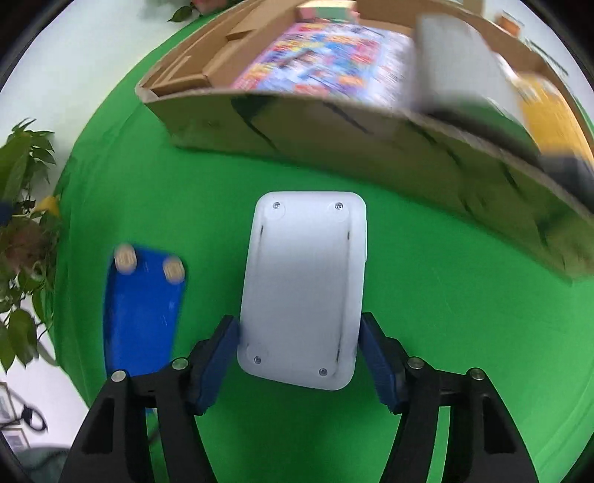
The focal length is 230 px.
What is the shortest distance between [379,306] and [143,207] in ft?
0.644

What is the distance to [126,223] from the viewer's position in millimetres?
165

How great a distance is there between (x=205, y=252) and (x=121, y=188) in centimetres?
14.9

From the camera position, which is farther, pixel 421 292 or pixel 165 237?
pixel 165 237

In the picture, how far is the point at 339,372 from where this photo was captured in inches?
3.62

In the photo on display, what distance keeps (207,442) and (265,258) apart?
5.13 inches

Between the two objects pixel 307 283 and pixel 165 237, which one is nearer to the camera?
pixel 307 283

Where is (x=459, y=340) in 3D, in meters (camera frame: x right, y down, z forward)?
(0.089, 0.045, 0.097)

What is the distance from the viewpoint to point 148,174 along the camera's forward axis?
17.4 cm

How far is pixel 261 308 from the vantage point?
0.342ft

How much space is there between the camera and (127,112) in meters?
0.245

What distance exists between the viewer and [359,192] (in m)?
0.128

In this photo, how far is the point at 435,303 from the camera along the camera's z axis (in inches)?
4.13

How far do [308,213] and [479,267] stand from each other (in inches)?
4.11

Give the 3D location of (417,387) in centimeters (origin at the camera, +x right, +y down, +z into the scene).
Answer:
(3.8, 4.0, 5.6)

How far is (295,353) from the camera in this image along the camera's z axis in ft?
0.321

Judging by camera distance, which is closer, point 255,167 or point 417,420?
point 417,420
